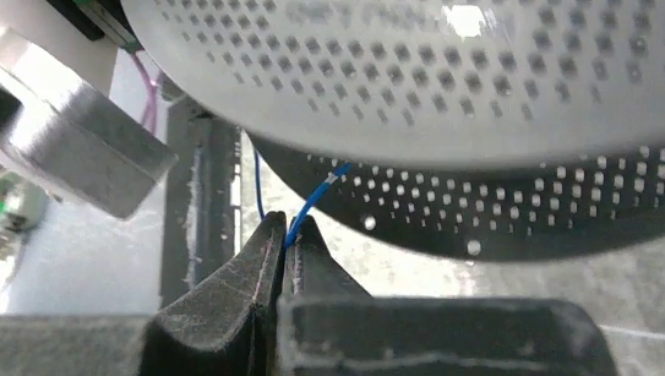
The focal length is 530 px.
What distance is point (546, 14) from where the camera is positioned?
0.288ft

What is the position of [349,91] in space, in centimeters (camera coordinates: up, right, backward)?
(1.8, 0.3, -9.8)

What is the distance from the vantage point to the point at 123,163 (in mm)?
129

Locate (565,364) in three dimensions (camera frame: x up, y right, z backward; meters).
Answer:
(-0.010, 0.014, -0.032)

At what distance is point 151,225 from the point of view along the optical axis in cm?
62.4

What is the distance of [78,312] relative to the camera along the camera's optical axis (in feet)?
2.154

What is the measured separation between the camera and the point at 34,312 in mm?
726

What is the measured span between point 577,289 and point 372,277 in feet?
0.491

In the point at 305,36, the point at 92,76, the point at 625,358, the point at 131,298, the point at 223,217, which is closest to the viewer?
the point at 305,36

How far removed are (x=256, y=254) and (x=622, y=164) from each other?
97 mm

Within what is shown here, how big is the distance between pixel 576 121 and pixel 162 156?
0.323 feet

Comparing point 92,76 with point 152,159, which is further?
point 92,76

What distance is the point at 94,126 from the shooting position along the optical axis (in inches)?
4.68

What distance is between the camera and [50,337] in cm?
3.2

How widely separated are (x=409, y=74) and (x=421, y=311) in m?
0.067

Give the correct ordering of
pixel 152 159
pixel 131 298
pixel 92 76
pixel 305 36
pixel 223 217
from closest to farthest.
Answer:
pixel 305 36
pixel 152 159
pixel 92 76
pixel 223 217
pixel 131 298

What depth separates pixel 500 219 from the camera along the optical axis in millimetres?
147

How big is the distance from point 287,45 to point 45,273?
769 mm

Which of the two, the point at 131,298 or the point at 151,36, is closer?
the point at 151,36

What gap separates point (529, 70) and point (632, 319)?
283 millimetres

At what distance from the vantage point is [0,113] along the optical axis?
0.108m

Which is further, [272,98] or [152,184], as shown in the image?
[152,184]

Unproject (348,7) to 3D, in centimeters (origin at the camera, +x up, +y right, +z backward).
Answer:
(3.5, 0.3, -10.3)
